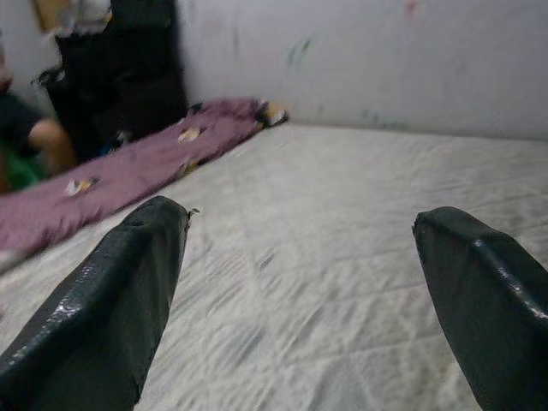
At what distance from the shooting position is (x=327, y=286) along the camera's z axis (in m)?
0.595

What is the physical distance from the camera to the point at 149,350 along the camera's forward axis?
0.251ft

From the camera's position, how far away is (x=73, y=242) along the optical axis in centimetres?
85.1

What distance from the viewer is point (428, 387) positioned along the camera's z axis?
0.423 metres

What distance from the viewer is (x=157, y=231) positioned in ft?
0.248

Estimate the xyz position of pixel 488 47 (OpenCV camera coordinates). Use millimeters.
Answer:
(608, -440, 990)

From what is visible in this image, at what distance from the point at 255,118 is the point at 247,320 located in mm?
1036

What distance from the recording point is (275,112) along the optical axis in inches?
57.82

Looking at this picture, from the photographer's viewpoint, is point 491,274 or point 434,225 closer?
point 491,274

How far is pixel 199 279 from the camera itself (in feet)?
2.147

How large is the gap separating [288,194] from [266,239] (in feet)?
0.656

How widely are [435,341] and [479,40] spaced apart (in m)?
0.912

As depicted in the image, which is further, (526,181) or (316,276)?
(526,181)

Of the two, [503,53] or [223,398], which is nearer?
[223,398]

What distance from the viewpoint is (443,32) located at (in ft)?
3.420

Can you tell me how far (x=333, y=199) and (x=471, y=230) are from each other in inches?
31.04

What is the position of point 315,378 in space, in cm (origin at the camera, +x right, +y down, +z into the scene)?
(5.3, 22.8, 45.0)
